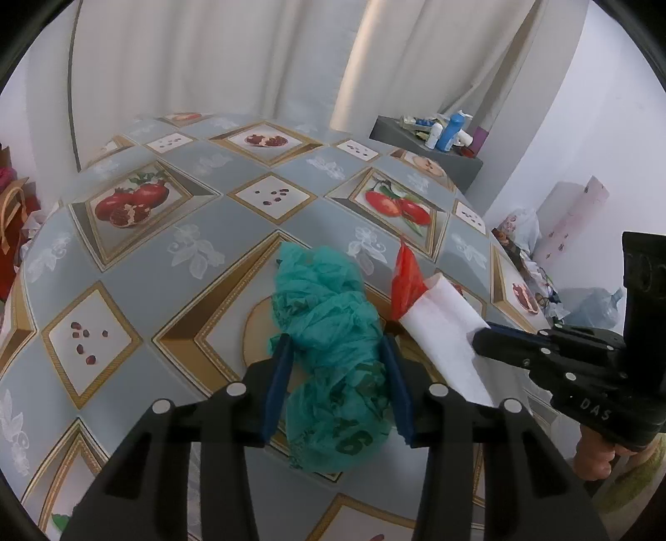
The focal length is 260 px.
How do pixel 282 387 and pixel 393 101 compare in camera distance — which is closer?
pixel 282 387

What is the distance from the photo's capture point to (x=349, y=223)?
0.244m

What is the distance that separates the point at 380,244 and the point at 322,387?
0.544 ft

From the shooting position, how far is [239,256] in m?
0.184

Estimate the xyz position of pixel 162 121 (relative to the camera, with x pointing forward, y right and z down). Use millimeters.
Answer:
(316, -305, -285)

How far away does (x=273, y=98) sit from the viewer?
0.799 metres

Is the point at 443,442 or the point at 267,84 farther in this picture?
the point at 267,84

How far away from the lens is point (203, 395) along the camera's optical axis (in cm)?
11.7

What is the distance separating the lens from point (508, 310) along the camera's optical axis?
0.229m

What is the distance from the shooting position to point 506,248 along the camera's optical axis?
1.106 meters

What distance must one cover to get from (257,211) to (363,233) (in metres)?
0.101

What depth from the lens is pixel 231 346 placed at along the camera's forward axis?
140mm

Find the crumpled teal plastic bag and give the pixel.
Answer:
(329,321)

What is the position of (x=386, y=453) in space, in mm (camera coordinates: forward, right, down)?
(122, 31, 100)

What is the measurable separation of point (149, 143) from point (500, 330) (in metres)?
0.453

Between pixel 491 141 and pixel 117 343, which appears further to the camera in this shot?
pixel 491 141

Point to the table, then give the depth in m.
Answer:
(175, 258), 0.165 m

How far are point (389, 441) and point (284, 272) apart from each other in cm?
11.5

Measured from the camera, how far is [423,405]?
0.069m
